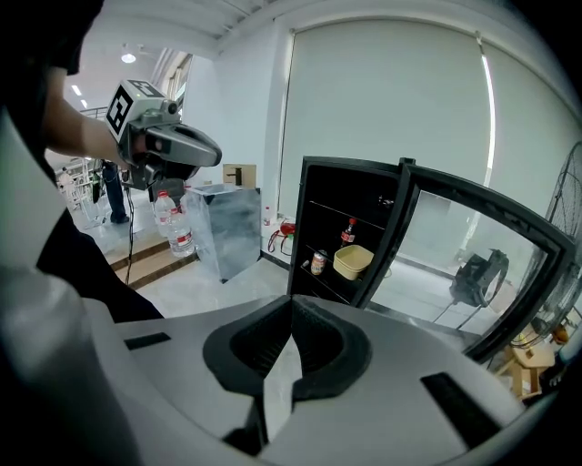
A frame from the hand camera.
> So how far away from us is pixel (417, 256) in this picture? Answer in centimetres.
About 91.9 cm.
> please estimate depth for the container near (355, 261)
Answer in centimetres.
About 52.5 cm.
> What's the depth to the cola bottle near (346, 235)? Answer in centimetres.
About 56.5 cm.
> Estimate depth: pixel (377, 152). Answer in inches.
About 34.7 in.
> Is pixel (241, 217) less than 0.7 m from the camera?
No.
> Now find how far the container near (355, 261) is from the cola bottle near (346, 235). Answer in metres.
About 0.117 m.
